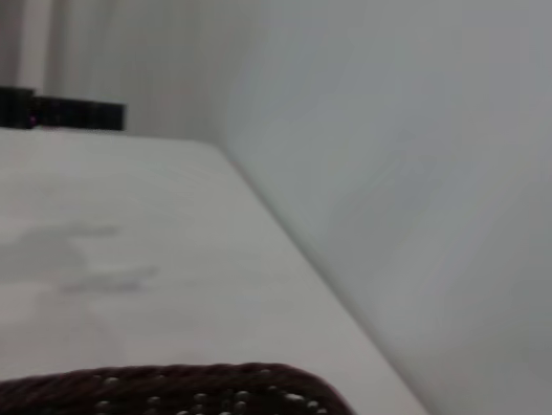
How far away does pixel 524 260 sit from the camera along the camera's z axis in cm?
42.8

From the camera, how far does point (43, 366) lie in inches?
15.68

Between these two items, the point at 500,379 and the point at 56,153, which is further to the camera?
the point at 56,153

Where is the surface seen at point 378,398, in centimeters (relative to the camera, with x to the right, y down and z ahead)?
(7.6, 14.1, 47.0)

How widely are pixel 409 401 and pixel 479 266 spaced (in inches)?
4.54

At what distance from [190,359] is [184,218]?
19.0 cm

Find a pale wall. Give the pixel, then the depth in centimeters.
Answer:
(428, 170), 49.5 centimeters

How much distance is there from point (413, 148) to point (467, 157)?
0.05 m

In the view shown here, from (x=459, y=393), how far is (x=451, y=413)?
0.02 metres

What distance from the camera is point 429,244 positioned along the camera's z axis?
49.4 cm

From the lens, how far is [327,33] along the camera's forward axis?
0.60 metres

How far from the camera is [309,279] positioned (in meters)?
0.58

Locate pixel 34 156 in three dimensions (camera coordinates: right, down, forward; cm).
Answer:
(-23.4, -4.9, 61.4)

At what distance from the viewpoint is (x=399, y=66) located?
1.706 ft

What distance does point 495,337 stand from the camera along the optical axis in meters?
0.45

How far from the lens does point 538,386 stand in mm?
420
